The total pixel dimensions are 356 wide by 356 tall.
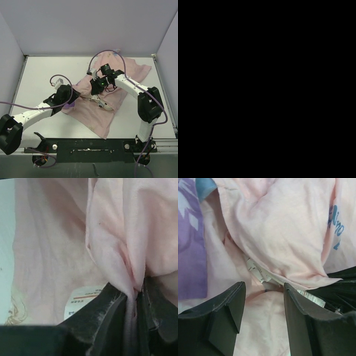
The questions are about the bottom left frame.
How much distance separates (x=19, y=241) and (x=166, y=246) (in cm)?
19.1

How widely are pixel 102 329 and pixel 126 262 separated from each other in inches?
2.65

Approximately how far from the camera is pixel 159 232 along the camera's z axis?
15.2 centimetres

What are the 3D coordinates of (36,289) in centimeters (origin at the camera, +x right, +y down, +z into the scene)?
(-5.5, 2.4, 30.6)

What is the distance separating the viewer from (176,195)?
14.2cm

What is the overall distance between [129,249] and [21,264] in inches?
7.66

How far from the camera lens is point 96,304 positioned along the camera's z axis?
100 millimetres

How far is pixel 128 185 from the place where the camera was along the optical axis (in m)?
0.14

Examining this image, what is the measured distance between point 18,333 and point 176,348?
0.080 feet

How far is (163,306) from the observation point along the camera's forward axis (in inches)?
3.71

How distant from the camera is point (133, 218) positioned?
0.459 ft

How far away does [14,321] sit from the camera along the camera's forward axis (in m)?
0.34

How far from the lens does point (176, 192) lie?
14.2 cm

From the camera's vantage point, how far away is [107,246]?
0.14 metres

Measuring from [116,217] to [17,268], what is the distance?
19.1cm

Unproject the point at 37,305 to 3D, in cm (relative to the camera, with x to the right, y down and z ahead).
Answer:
(-5.5, 4.1, 30.9)

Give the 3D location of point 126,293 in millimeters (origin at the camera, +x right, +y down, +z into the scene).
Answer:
(17, 12, 120)

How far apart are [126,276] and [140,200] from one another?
44 mm
